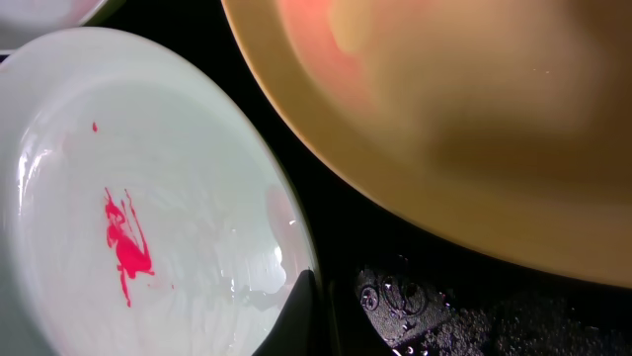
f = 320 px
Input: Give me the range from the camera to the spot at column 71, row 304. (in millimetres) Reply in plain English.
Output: Estimated at 146mm.
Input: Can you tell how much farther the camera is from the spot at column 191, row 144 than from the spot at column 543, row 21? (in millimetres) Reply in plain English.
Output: 34mm.
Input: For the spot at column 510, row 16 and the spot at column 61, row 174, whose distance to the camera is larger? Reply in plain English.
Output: It would be the spot at column 61, row 174.
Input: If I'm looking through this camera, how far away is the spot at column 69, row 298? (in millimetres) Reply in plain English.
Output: Somewhere near 146mm.
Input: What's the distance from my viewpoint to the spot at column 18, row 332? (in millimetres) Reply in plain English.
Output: Roughly 152mm from the viewpoint.
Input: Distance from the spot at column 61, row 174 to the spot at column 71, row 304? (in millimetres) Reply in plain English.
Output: That's roughly 60mm.
